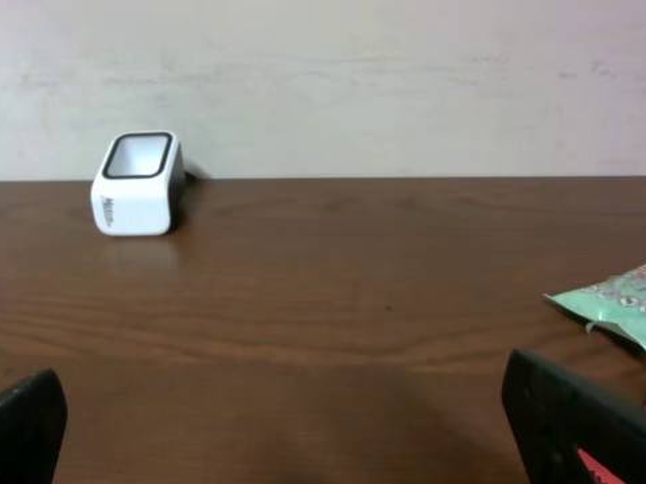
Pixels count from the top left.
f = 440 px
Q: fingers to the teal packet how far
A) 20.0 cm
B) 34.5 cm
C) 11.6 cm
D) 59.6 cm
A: B) 34.5 cm
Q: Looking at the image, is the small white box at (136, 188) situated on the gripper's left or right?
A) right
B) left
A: B) left
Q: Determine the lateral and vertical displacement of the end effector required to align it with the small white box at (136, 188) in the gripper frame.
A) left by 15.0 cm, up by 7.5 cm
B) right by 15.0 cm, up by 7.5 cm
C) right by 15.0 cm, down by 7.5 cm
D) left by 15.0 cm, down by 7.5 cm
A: D) left by 15.0 cm, down by 7.5 cm
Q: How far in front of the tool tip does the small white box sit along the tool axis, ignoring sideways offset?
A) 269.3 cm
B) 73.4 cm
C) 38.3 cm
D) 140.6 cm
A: C) 38.3 cm
